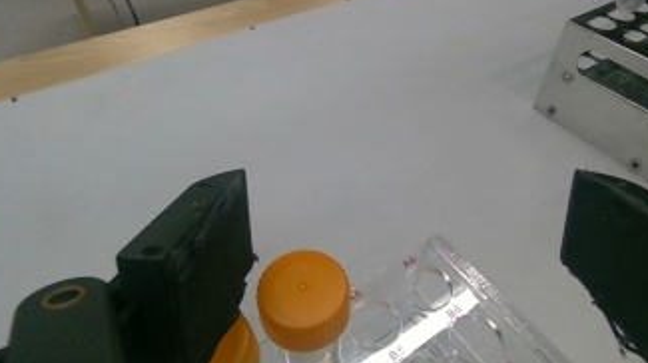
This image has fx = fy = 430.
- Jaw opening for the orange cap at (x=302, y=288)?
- That'd be about 0.019 m.
